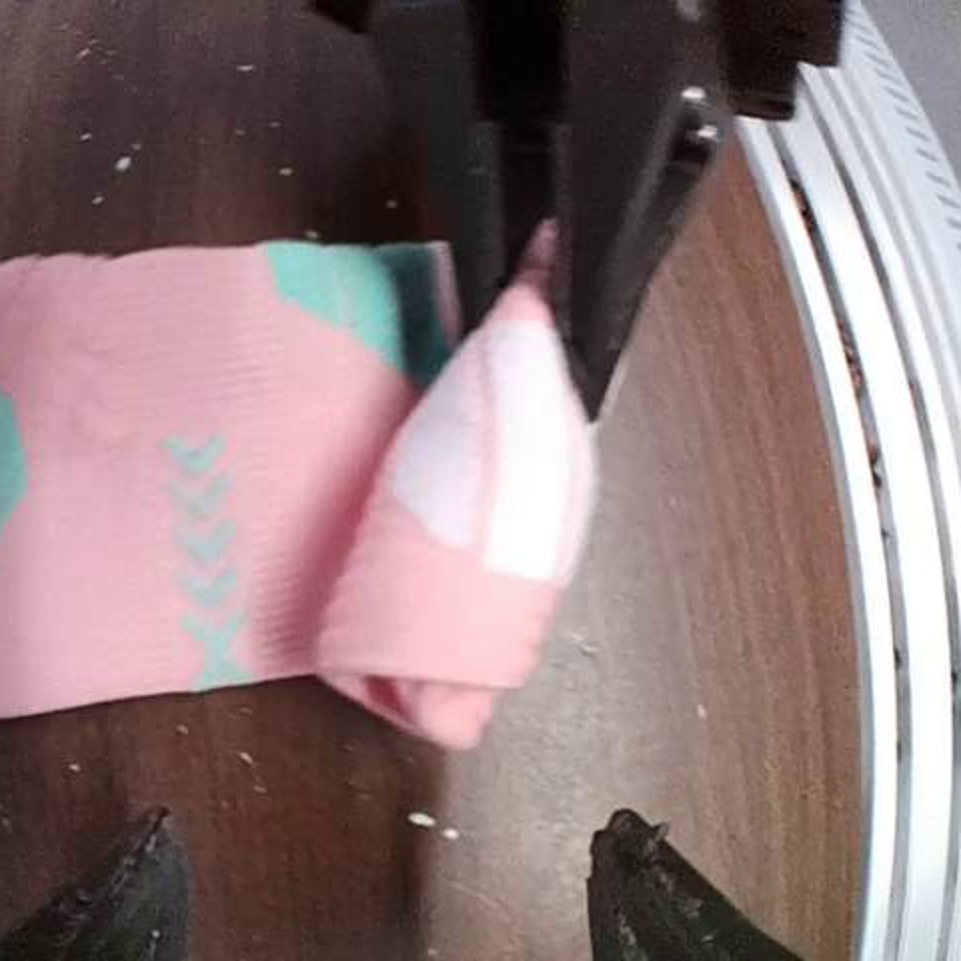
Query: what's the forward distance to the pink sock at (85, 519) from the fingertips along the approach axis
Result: 43 millimeters or so.
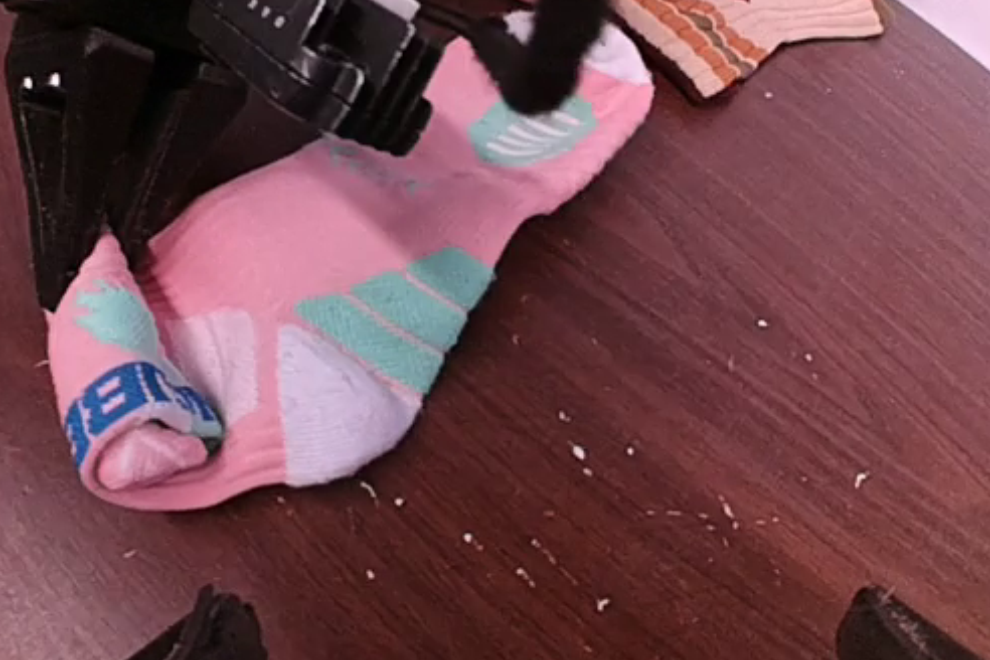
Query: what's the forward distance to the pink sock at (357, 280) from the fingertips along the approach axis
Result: 107 millimeters or so.
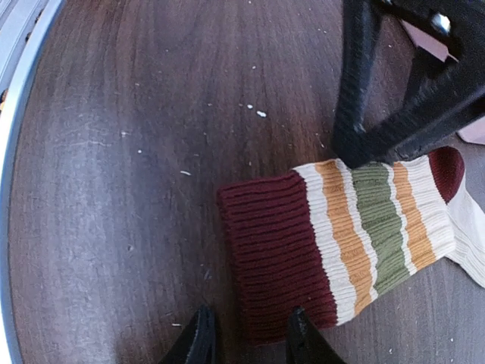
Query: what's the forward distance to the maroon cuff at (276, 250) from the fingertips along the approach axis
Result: 24 millimeters or so.
